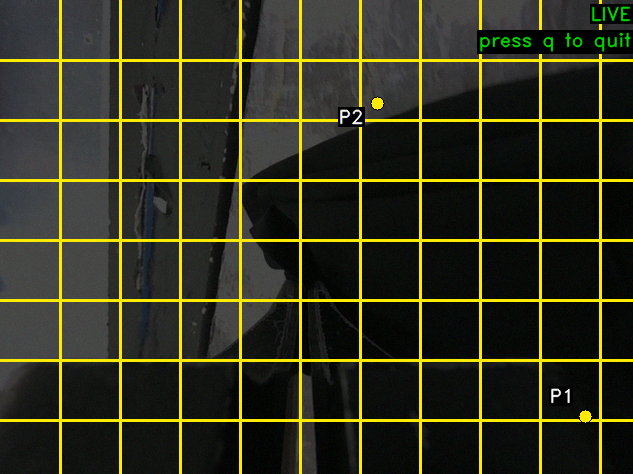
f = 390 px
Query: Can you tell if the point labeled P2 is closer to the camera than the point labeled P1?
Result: No.
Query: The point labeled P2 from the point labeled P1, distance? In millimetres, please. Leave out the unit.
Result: 111
